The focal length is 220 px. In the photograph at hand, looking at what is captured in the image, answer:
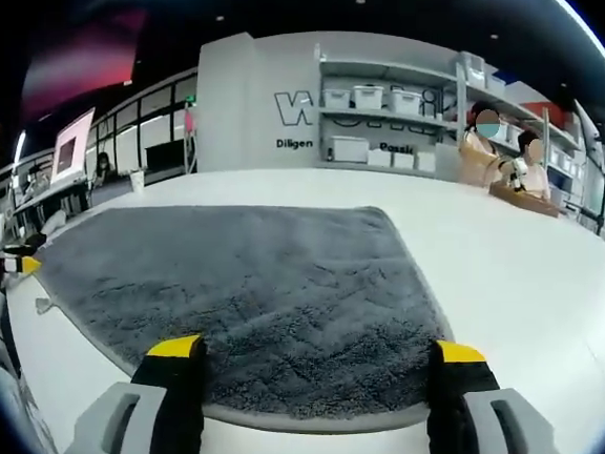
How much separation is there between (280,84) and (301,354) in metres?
3.038

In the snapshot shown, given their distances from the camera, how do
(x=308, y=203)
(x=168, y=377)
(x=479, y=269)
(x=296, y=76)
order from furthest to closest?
(x=296, y=76) → (x=308, y=203) → (x=479, y=269) → (x=168, y=377)

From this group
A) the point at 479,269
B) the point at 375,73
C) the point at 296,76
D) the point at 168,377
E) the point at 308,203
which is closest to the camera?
the point at 168,377

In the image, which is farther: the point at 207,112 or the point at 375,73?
the point at 207,112

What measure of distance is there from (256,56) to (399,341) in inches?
130.04

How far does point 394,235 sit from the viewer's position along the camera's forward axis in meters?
0.259

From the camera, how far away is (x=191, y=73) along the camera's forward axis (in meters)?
2.856

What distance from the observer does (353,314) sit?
5.25 inches

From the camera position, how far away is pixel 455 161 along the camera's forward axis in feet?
3.922

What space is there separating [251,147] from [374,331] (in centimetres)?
296.7

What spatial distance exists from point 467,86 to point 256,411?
9.447 ft

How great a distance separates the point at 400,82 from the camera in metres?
2.166

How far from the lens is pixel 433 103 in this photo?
2201 mm

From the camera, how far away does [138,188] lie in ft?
2.594

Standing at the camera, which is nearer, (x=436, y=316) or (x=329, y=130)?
(x=436, y=316)

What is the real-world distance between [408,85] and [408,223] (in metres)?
2.852

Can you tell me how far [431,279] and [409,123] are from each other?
2.849 meters

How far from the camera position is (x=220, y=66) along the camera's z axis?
2345 millimetres

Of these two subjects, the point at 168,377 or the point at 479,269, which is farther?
the point at 479,269

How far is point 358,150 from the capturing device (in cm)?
225.0

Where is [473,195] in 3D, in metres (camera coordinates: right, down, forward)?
(0.623, -0.126, 0.636)

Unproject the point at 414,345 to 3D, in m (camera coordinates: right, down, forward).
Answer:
(0.063, 0.066, 0.101)

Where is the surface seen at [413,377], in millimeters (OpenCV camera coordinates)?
(55, 75, 82)
